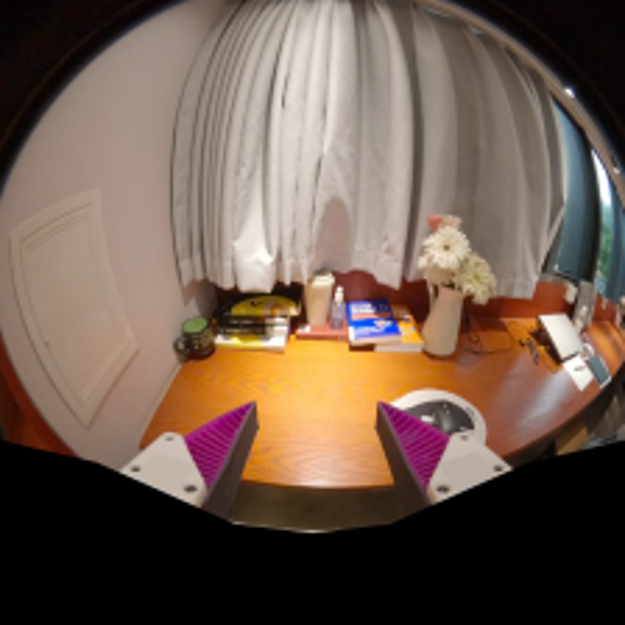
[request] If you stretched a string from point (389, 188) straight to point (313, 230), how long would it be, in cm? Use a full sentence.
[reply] The 3D distance between point (389, 188) and point (313, 230) comes to 22.5 cm.
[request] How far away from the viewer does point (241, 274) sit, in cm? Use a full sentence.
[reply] Point (241, 274) appears at a camera distance of 57.7 cm.
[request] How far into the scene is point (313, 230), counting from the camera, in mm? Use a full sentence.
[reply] Seen from the camera, point (313, 230) lies at a depth of 581 mm.
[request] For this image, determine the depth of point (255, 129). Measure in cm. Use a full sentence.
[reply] The distance from the camera to point (255, 129) is 44.1 cm.
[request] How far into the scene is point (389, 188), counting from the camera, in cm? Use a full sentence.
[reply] Along the camera's viewing axis, point (389, 188) is 54.2 cm out.
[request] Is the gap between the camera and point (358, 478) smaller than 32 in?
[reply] yes
